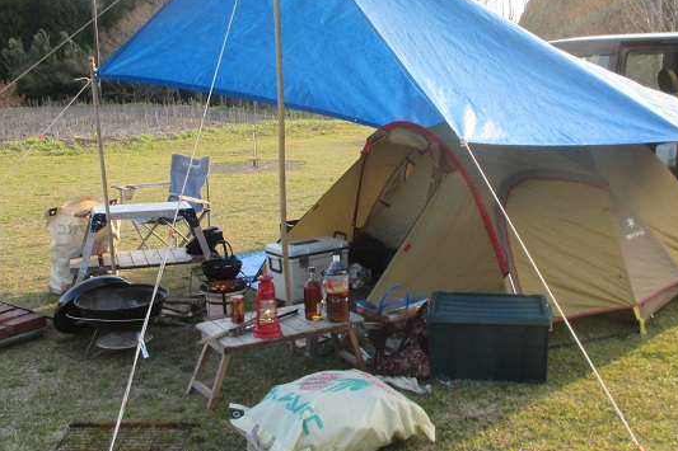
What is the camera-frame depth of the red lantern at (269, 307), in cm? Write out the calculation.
Edges: (268, 274), (268, 339)
Real size across the line of sight ≈ 33.2 cm
Size in pixels = 339 - 274 = 65 px
Focal length ≈ 740 px
Distance = focal length × real size / size in pixels = 740 × 33.2 / 65 = 378.0 cm
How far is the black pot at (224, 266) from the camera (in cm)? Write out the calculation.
Edges: (201, 270), (242, 265)
Real size across the line of sight ≈ 25.9 cm
Size in pixels = √((242 - 201)² + (270 - 265)²) = 41 px
Distance = focal length × real size / size in pixels = 740 × 25.9 / 41 = 467.5 cm
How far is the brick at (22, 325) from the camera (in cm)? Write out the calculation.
Edges: (5, 327), (46, 317)
Real size across the line of sight ≈ 27.0 cm
Size in pixels = √((46 - 5)² + (327 - 317)²) = 42 px
Distance = focal length × real size / size in pixels = 740 × 27.0 / 42 = 475.7 cm
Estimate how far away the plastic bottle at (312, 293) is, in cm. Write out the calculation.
Edges: (313, 267), (313, 320)
Real size across the line of sight ≈ 29.8 cm
Size in pixels = 320 - 267 = 53 px
Distance = focal length × real size / size in pixels = 740 × 29.8 / 53 = 416.1 cm
